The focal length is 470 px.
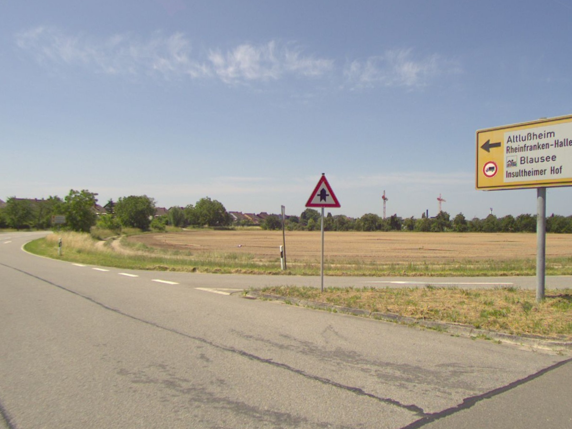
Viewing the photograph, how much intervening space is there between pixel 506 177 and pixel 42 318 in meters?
9.24

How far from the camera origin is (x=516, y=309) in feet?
26.9

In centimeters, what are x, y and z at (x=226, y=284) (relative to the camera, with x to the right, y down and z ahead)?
(-173, 199, 1382)

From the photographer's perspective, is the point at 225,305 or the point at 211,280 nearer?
the point at 225,305

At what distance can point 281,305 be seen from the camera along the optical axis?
31.8 feet

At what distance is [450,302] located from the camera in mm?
9153

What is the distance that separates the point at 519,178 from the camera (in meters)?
9.40

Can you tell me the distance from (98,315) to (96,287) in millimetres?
4653

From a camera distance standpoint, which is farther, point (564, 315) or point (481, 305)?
point (481, 305)

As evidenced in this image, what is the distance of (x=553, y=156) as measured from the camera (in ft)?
29.4

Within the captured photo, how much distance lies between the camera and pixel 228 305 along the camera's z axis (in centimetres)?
970

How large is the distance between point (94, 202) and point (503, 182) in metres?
65.4

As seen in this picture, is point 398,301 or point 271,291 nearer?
point 398,301

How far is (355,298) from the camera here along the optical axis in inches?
381

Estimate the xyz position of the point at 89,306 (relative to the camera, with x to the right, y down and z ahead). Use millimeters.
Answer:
(-4009, 1811, 9668)

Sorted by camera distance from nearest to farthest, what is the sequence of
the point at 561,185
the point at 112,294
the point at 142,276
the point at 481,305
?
the point at 481,305 → the point at 561,185 → the point at 112,294 → the point at 142,276

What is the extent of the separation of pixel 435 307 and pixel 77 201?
6433 cm

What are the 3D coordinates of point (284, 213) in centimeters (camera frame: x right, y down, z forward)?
(-5, -3, 1908)

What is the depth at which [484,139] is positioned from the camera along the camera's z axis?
33.0ft

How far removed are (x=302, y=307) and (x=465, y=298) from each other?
3.40 metres

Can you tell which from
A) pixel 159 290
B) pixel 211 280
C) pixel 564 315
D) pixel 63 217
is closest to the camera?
pixel 564 315

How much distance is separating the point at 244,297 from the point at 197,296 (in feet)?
3.82

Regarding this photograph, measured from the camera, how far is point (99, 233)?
7846 cm
